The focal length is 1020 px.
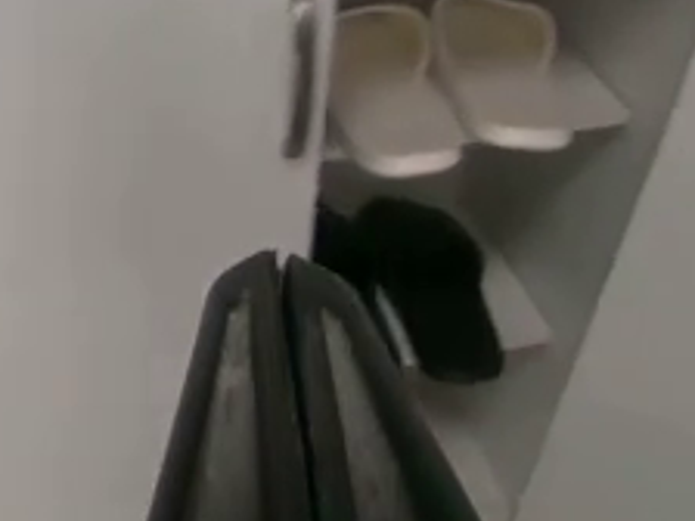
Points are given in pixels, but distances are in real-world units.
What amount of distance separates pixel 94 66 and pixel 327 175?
1.453 ft

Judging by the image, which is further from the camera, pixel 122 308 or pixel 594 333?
pixel 594 333

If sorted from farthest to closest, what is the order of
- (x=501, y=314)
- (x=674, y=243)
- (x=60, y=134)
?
1. (x=501, y=314)
2. (x=674, y=243)
3. (x=60, y=134)

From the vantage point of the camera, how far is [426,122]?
622mm

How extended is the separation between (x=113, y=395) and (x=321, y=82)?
0.229 m

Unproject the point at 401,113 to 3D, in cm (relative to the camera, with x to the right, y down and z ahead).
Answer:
(2.9, -8.7, 62.5)

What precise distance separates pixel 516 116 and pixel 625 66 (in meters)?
0.096

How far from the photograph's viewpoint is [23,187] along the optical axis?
475 mm

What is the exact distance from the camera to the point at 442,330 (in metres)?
0.793

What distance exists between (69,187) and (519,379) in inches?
19.29

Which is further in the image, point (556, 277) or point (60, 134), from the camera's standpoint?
point (556, 277)

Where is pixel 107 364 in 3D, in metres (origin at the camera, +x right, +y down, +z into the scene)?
(-0.140, 0.060, 0.573)

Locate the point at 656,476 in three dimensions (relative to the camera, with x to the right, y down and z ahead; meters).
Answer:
(0.221, 0.158, 0.772)

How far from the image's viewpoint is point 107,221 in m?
0.507

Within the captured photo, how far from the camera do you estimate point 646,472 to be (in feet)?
2.543

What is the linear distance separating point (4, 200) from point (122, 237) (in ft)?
0.214

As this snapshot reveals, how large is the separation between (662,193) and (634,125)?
57mm

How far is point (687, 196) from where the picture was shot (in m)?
0.641

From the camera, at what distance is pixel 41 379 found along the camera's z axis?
1.847ft

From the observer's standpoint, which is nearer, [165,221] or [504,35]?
[165,221]

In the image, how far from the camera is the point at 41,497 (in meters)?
0.633

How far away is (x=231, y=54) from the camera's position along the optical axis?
0.470 meters

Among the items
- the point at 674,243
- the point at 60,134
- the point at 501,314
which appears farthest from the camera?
the point at 501,314
